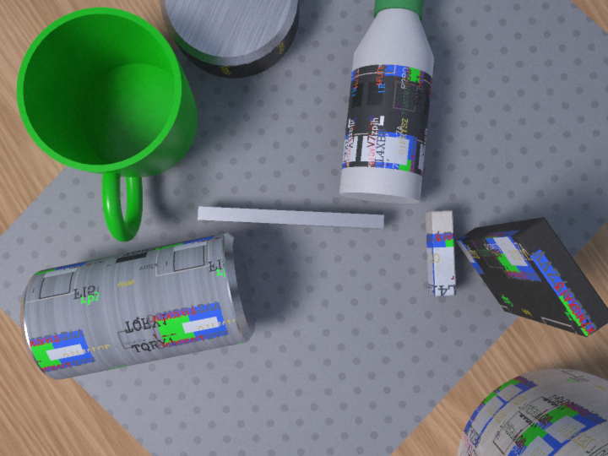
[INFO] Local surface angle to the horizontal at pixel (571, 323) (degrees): 90
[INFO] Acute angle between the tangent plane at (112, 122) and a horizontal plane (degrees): 0
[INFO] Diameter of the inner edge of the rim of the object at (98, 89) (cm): 8.2
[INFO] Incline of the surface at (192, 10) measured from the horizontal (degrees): 0
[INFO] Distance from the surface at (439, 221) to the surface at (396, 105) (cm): 7.6
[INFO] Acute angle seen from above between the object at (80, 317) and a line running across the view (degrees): 11
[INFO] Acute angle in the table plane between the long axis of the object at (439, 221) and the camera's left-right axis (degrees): 88
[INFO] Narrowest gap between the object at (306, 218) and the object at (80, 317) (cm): 1.0
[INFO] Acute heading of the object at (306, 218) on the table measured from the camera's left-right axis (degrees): 3
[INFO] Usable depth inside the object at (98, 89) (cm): 6.9
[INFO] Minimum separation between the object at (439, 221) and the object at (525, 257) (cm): 0.6
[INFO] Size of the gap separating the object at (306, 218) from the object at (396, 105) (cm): 1.0
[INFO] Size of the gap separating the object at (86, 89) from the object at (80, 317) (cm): 0.7
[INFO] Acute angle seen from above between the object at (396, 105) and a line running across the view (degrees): 84
